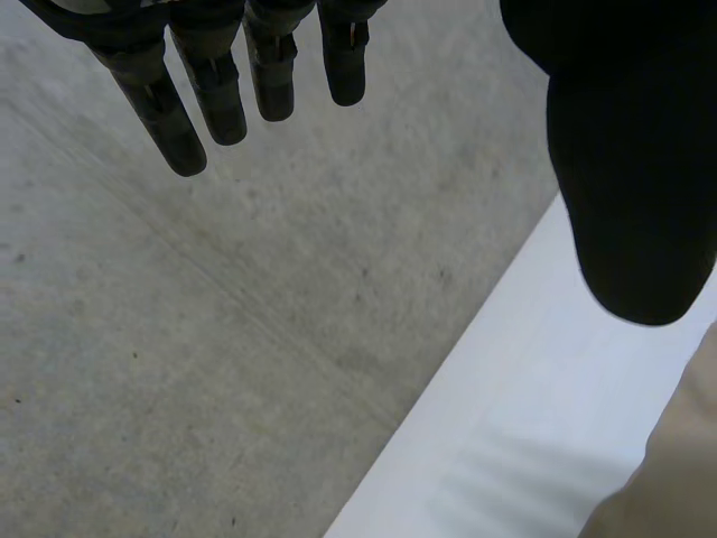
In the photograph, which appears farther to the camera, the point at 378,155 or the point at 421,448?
the point at 378,155

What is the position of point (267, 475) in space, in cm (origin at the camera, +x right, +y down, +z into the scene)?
(-11.3, 24.9, 53.7)

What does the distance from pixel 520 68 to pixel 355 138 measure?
0.35m

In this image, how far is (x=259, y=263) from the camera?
581 millimetres

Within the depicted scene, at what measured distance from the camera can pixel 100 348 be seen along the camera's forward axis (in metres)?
0.51

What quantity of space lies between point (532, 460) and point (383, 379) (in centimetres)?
28.4

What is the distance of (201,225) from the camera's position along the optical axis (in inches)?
22.42

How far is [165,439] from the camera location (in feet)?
1.68

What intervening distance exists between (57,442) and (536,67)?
2.982 ft

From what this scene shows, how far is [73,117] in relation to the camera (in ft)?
1.80

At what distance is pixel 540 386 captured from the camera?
15.40 inches

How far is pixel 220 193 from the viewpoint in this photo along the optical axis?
584mm

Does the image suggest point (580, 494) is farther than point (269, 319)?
No

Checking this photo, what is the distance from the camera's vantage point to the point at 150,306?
1.754 feet

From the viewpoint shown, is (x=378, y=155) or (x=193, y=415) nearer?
(x=193, y=415)

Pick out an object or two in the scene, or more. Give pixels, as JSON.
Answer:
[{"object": "tan shorts", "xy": [673, 472]}]

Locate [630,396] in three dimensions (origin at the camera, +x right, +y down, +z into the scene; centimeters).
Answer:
(18.6, 8.5, 30.0)

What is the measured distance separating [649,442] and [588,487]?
0.05m
